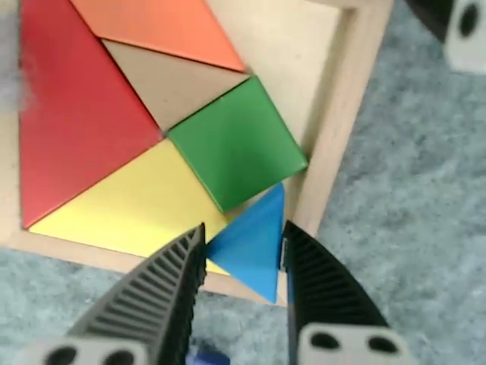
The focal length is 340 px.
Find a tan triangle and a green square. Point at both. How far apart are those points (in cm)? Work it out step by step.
Tan triangle: at (171, 88), depth ≈ 11.2 cm
Green square: at (235, 144), depth ≈ 11.7 cm
Offset in the image plane ≈ 2.7 cm
Depth offset = 11.7 - 11.2 = 0.5 cm
Total distance = √(offset in the image plane² + depth offset²) = √(2.7² + 0.5²) = 2.7 cm
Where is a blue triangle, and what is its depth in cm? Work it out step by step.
Position in the image: (255, 243)
Edges: (211, 238), (281, 243)
Span in the image = √((281 - 211)² + (243 - 238)²) = 70 px
Real span ≈ 2.4 cm
Depth = focal length × real span / span in the image = 340 × 2.4 / 70 = 11.7 cm
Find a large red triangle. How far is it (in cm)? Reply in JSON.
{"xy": [75, 115], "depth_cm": 11.6}
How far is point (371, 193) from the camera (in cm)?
13.2
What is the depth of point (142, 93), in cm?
11.3
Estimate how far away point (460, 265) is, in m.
0.142
